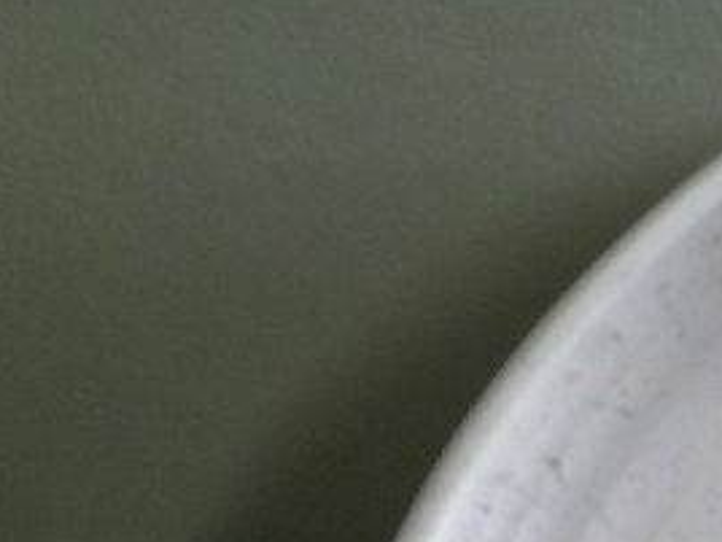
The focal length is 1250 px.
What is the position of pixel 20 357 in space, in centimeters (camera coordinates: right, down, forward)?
(-4.2, 1.1, 15.2)

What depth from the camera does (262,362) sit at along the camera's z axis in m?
0.157

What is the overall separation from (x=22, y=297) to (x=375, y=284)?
0.043m

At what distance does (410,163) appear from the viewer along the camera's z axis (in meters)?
0.154

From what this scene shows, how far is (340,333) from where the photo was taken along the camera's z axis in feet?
0.516

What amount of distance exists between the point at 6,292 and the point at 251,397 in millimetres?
33

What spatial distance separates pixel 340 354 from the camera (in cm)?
15.8

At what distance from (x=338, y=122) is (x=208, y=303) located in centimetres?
2.7

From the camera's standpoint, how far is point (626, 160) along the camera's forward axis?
15.8cm

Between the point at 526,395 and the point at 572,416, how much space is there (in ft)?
0.034

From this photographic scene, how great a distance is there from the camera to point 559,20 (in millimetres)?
153

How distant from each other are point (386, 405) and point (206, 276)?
0.093 ft

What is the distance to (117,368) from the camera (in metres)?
0.154

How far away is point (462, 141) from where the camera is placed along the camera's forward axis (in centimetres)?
15.4

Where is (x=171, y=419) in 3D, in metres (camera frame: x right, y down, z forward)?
(-0.024, 0.018, 0.157)

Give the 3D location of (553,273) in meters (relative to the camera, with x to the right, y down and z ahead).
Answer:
(0.024, 0.000, 0.160)

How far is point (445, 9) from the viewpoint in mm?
150
